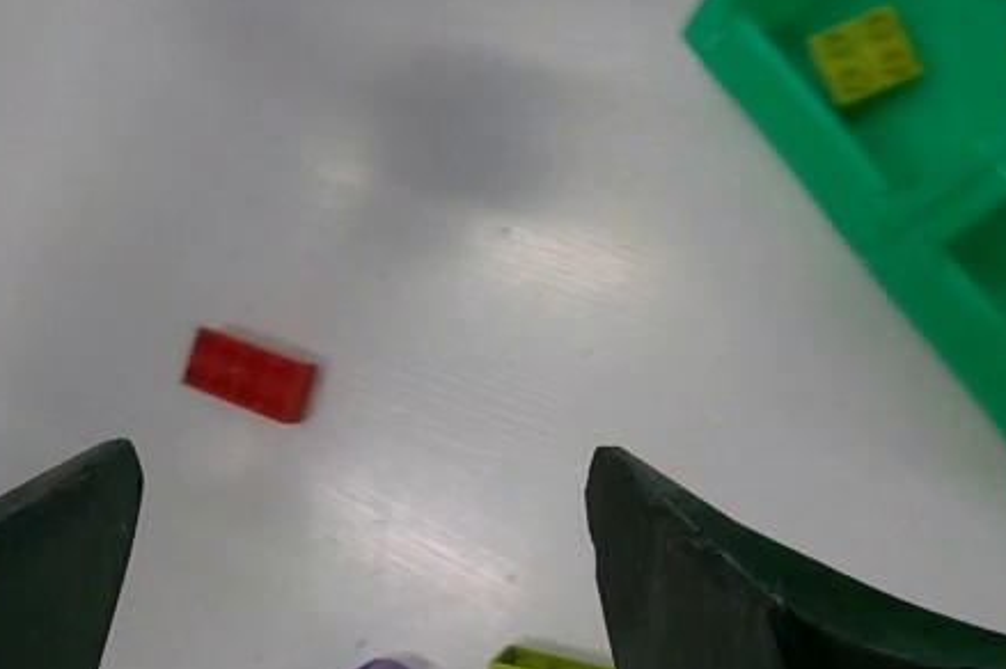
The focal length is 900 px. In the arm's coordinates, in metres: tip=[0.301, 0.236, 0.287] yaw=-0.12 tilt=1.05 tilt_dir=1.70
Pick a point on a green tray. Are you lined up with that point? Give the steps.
Green tray: pixel (961, 182)
Going straight down, the gripper lands at: (632, 464)
Gap right in the image ≈ 0.121 m
Gap up in the image ≈ 0.092 m
Image right, in the arm's axes = (cos(yaw), sin(yaw)) = (cos(-0.12), sin(-0.12)) = (0.993, -0.120)
Image up, in the arm's axes = (-sin(yaw), cos(yaw)) = (0.120, 0.993)
Move = gap right * image right + gap up * image up = 0.121 * (0.993, -0.120) + 0.092 * (0.120, 0.993) = (0.131, 0.077) m
Target = tip + move = (0.301, 0.236) + (0.131, 0.077) = (0.432, 0.313) m
Distance to move = sqrt(0.131^2 + 0.077^2) = 0.152 m
Lined up (within 0.02 m)? 0.152 >= 0.02, so no
